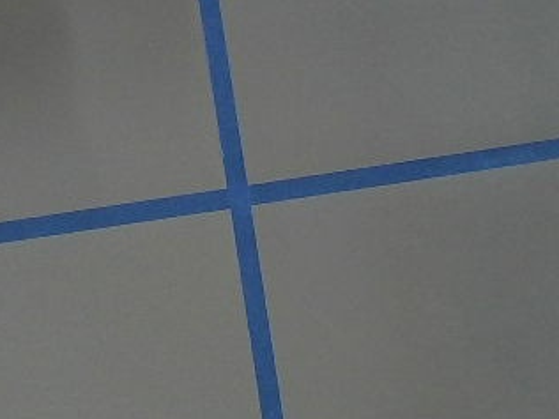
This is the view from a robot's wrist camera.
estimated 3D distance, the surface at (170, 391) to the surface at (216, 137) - 0.124 metres.
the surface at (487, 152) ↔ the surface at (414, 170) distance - 0.037 metres.
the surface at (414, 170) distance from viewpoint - 0.398 metres.
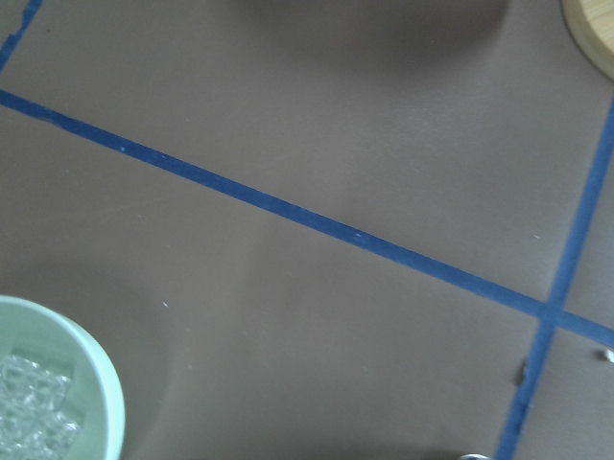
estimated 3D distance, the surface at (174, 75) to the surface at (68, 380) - 0.204 metres.
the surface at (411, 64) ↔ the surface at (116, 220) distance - 0.219 metres.
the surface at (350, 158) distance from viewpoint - 0.286 metres.
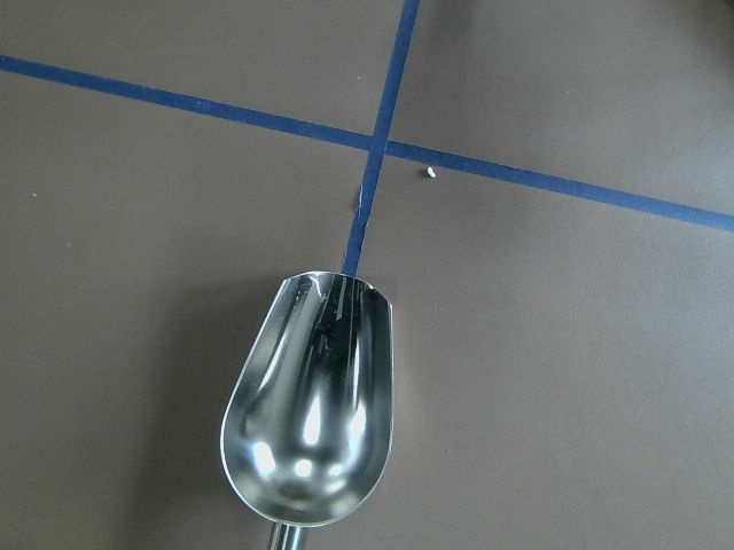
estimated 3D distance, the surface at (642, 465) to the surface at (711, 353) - 0.087 metres.
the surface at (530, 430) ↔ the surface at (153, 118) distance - 0.325 metres.
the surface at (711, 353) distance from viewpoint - 0.350 metres.
